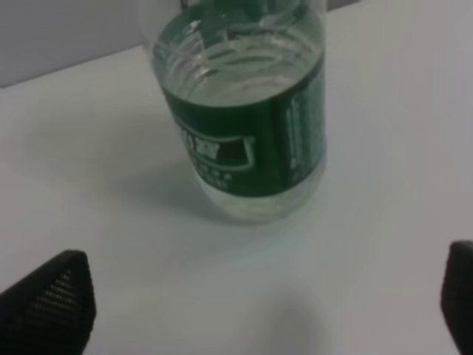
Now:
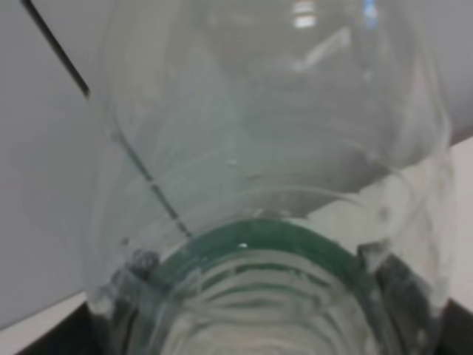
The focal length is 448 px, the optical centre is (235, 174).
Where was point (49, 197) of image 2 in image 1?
out of view
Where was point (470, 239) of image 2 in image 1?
out of view
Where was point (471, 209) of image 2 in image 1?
out of view
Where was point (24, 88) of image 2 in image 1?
out of view
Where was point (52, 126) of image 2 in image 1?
out of view
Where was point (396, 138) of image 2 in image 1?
out of view
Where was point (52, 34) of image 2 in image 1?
out of view
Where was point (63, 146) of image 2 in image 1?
out of view
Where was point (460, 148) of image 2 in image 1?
out of view
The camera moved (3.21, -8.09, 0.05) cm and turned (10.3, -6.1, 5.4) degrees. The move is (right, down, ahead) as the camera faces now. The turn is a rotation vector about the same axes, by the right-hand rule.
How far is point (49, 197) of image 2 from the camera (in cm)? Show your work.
Match in image 1: out of view, so can't triangulate
Depth ≈ 27.1 cm
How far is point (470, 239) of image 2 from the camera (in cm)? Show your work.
Match in image 1: out of view, so can't triangulate
Depth ≈ 21.2 cm
